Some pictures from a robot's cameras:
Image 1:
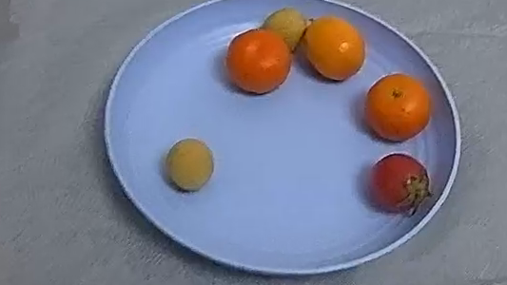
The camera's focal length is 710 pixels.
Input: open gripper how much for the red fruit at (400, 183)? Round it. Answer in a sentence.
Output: The estimated width of the red fruit at (400, 183) is 0.03 metres.
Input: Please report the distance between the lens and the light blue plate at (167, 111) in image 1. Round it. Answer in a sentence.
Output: The depth of the light blue plate at (167, 111) in image 1 is 0.41 metres.
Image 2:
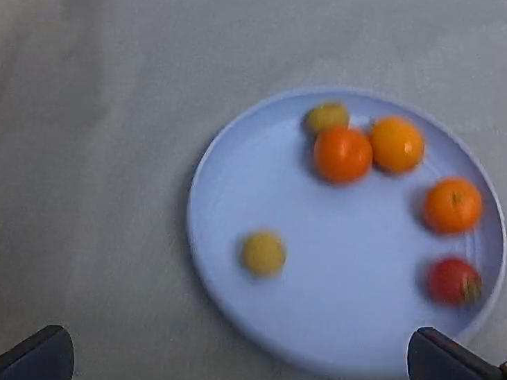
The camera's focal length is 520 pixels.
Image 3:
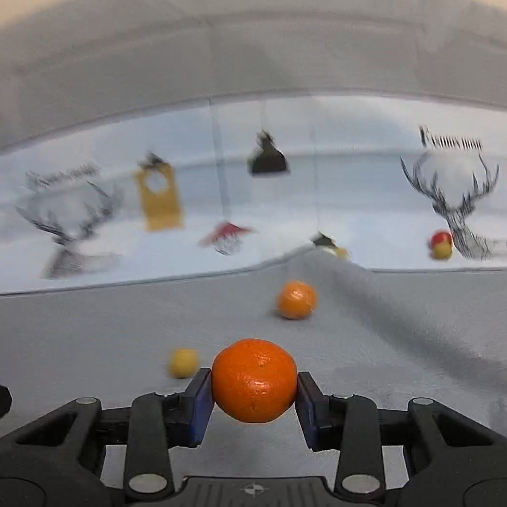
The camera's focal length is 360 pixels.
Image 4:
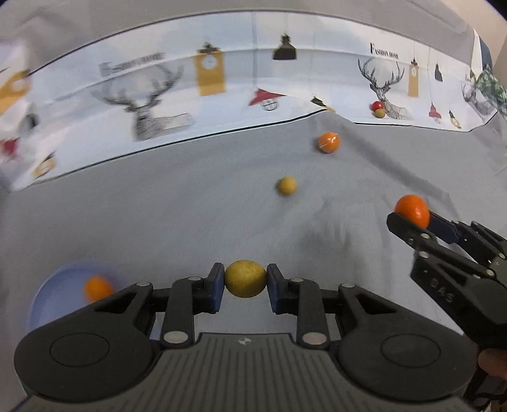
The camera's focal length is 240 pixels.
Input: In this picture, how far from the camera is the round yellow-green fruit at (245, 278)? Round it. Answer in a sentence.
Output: Looking through the camera, the round yellow-green fruit at (245, 278) is about 0.13 metres away.
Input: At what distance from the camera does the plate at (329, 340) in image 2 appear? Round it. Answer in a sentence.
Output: Relative to the camera, the plate at (329, 340) in image 2 sits at a depth of 0.28 metres.
